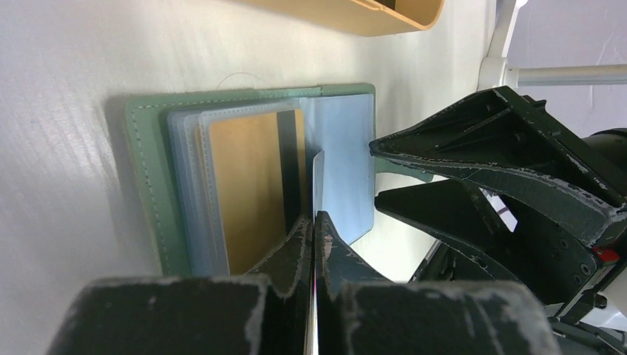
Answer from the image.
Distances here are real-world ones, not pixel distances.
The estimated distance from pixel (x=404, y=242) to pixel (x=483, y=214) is 10.7cm.
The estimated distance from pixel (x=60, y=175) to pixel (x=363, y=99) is 15.5cm.
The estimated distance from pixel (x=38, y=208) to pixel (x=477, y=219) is 22.0cm.
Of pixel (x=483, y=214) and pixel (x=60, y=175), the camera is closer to pixel (x=60, y=175).
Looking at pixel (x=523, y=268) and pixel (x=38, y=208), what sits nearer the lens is pixel (x=38, y=208).
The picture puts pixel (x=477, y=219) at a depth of 21.0cm.
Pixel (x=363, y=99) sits 19.7cm from the camera.
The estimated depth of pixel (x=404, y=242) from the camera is 30.8cm.
